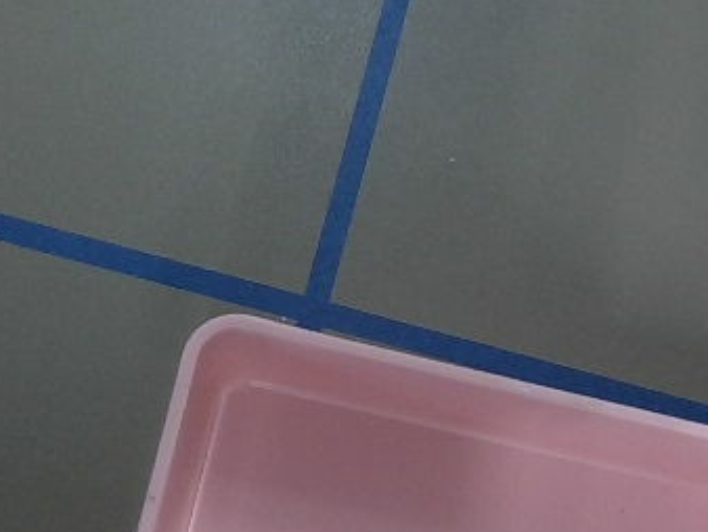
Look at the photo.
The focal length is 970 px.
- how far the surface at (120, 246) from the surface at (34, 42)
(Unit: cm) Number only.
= 8.7
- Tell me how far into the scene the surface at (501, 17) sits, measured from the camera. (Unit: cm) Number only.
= 40.7
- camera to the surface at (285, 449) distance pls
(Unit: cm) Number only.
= 36.1
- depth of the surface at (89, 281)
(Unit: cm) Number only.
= 36.8
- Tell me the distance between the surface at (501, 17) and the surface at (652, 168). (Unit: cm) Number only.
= 8.8
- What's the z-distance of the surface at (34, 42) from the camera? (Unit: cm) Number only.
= 38.2
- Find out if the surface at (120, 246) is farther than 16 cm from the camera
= Yes
